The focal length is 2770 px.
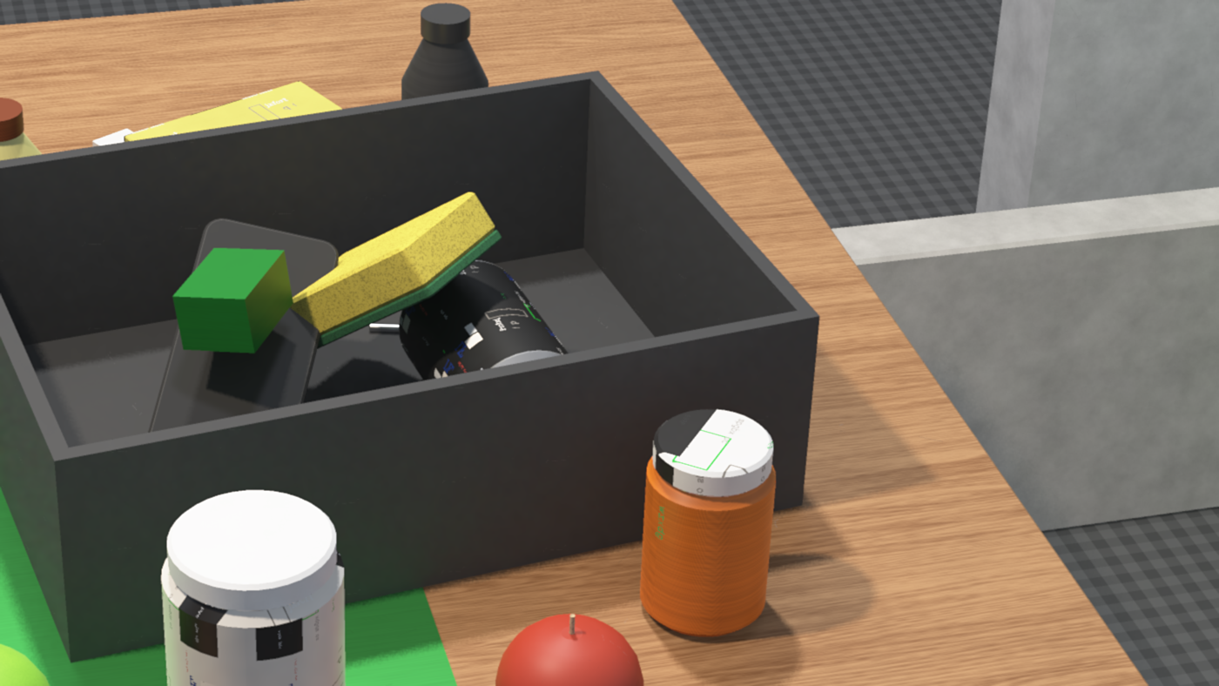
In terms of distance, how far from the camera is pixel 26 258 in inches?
61.85

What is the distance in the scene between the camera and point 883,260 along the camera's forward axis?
2.750 metres

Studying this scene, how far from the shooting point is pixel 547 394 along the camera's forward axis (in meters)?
1.392

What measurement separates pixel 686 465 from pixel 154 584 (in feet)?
0.875

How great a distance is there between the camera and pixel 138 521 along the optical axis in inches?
52.48

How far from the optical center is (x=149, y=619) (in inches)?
53.76

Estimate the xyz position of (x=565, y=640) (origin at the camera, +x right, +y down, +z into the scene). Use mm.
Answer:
(-20, 138, 1288)

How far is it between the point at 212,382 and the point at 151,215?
141 millimetres

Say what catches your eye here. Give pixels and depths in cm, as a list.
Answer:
- sponge (397,269): 146.7 cm

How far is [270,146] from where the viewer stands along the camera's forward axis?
159.6cm

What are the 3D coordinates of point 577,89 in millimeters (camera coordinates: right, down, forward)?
(-19, -152, 1659)

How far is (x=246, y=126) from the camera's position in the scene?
1.589 m

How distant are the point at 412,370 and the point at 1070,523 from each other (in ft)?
5.074

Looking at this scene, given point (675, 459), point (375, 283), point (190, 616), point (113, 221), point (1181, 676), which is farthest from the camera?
point (1181, 676)

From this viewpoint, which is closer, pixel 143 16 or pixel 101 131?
pixel 101 131

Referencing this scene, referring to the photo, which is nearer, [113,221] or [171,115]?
[113,221]

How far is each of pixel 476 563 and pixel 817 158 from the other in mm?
2338

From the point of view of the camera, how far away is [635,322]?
1647mm
